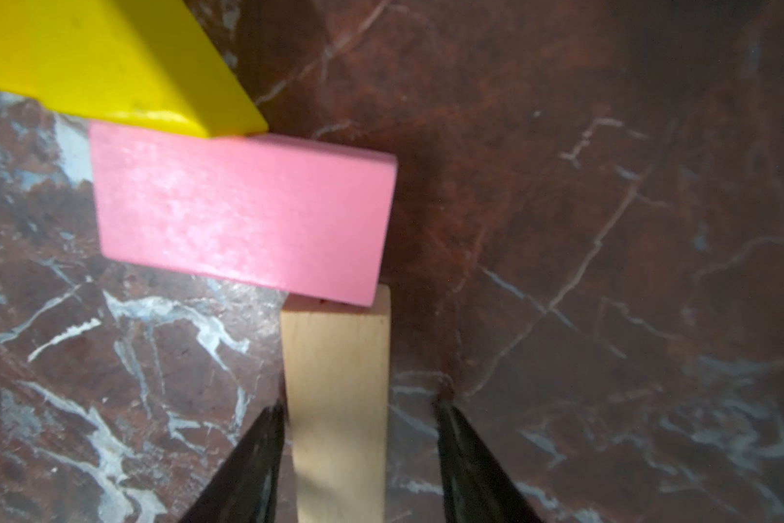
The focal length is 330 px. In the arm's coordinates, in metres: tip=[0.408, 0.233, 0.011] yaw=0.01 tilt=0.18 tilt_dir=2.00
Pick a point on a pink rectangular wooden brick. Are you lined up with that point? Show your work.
Pink rectangular wooden brick: at (245, 212)
Spot straight below the gripper: (361, 418)
Gap right in the image ≈ -0.022 m
Gap up in the image ≈ 0.060 m
Image right, in the arm's axes = (cos(yaw), sin(yaw)) = (cos(0.01), sin(0.01)) = (1.000, 0.010)
Image up, in the arm's axes = (-sin(yaw), cos(yaw)) = (-0.010, 1.000)
Move = gap right × image right + gap up × image up = -0.022 × (1.000, 0.010) + 0.060 × (-0.010, 1.000) = (-0.023, 0.060) m
Target = tip + move = (0.408, 0.233) + (-0.023, 0.060) = (0.385, 0.293) m
Distance to move = √((-0.023)² + 0.060²) = 0.064 m
Lined up (within 0.02 m)? 0.064 ≥ 0.02, so no
